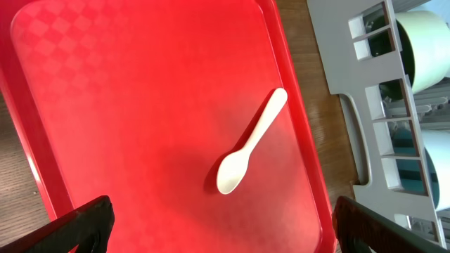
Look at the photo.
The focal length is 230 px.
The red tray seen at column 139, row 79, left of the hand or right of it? left
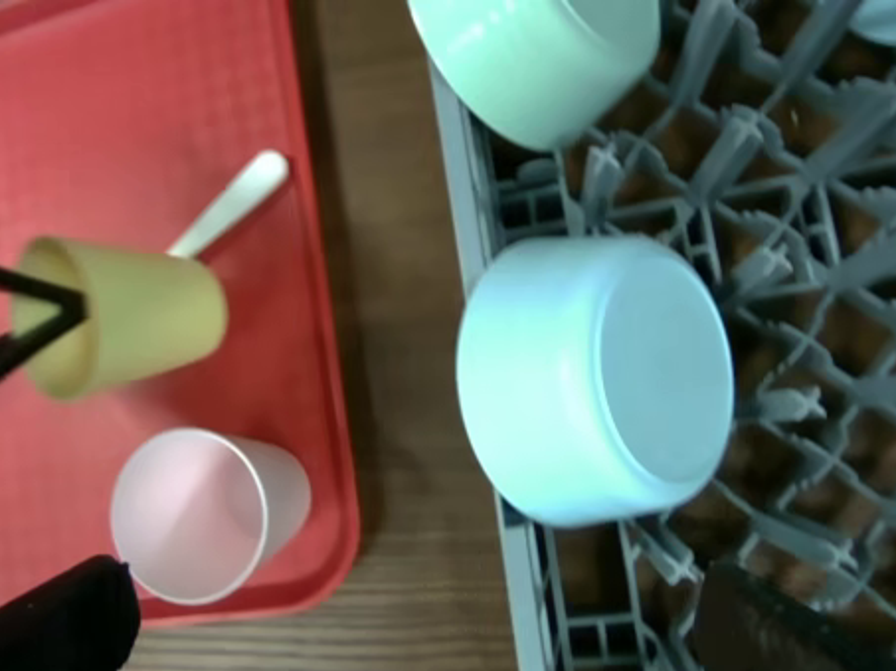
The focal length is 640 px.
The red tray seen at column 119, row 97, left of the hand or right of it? left
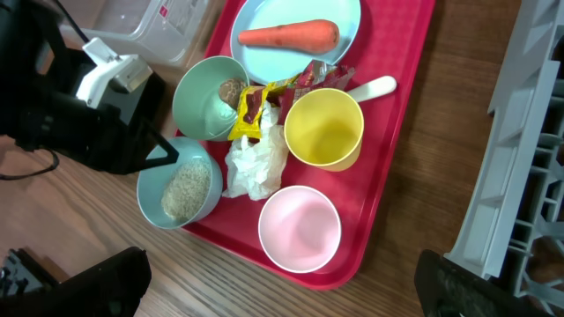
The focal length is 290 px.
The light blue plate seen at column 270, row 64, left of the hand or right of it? left
